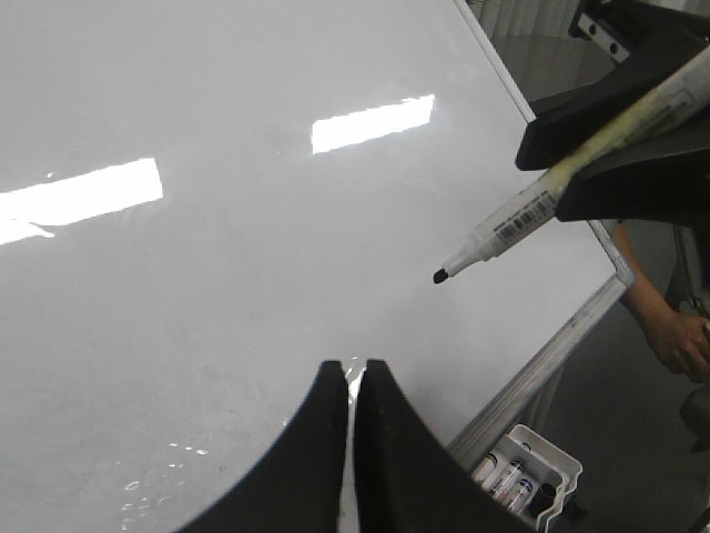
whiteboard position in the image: (x=222, y=279)
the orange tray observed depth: orange tray not visible
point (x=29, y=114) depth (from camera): 247 mm
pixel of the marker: (x=505, y=228)
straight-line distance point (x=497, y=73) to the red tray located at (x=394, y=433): not found
